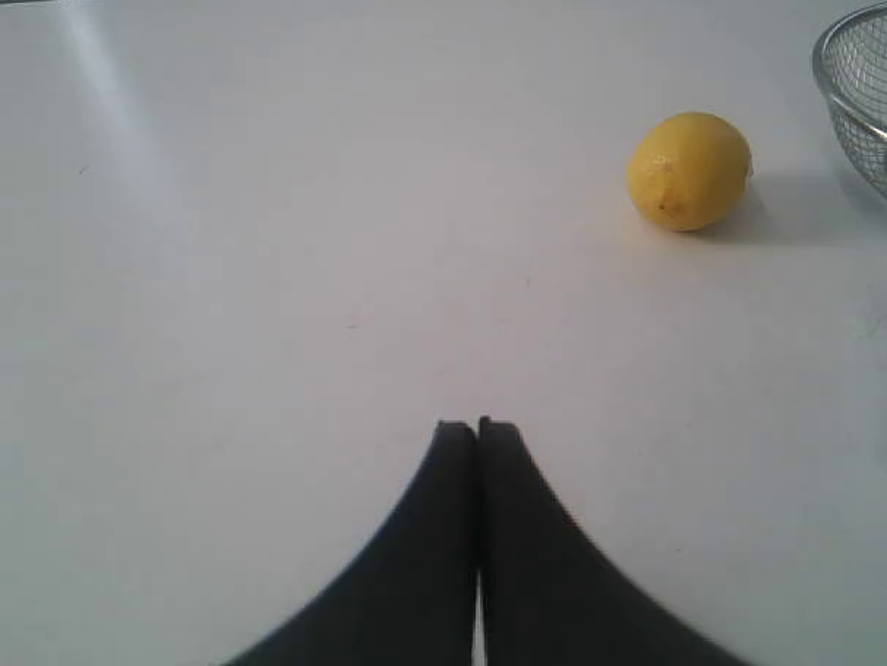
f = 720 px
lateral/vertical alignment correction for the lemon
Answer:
To line the gripper up with the lemon, it should move 0.102 metres right and 0.003 metres up.
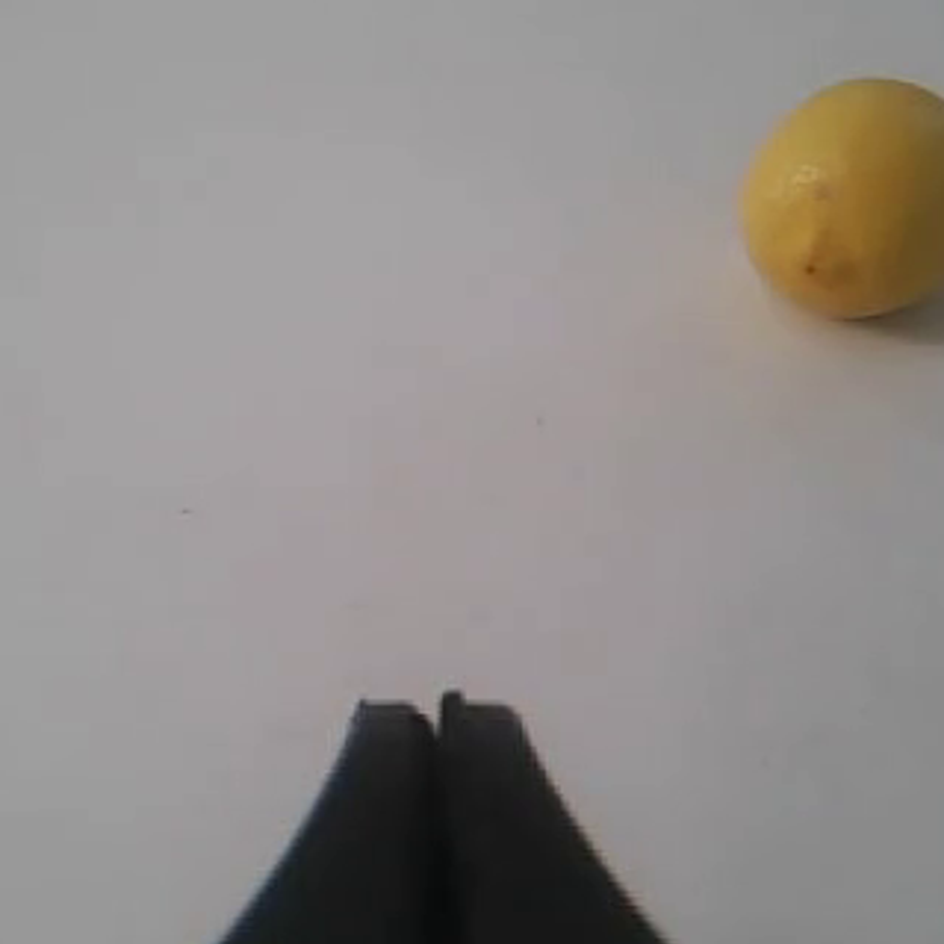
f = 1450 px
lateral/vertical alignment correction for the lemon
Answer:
To line the gripper up with the lemon, it should move 0.102 metres right and 0.003 metres up.
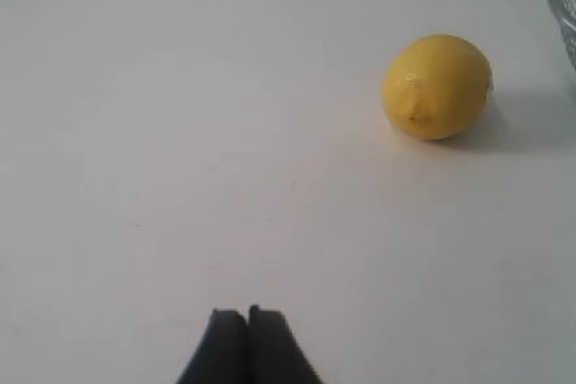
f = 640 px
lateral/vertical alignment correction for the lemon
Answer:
To line the gripper up with the lemon, it should move 0.103 metres right and 0.002 metres up.
